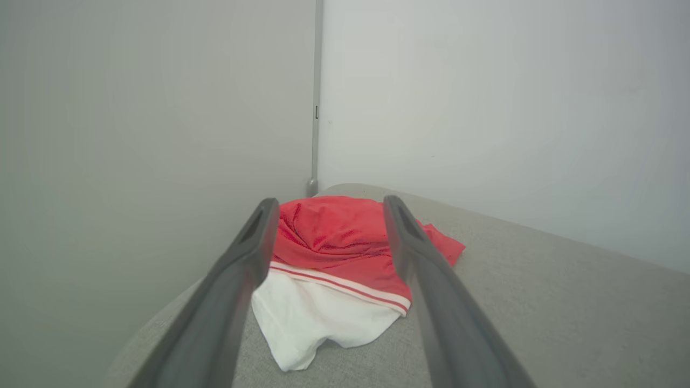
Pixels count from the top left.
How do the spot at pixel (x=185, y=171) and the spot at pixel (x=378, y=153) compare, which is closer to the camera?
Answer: spot at pixel (x=185, y=171)
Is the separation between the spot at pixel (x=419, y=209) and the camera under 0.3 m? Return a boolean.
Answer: False
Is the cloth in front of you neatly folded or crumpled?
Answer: The cloth is crumpled.
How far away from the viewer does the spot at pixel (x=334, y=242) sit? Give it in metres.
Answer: 0.300
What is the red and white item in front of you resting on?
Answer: It is resting on a grey surface.
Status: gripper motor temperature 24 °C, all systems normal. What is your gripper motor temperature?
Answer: 24 °C
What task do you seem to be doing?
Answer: I seem to be reaching for a piece of fabric with my gripper, perhaps to pick it up or fold it.
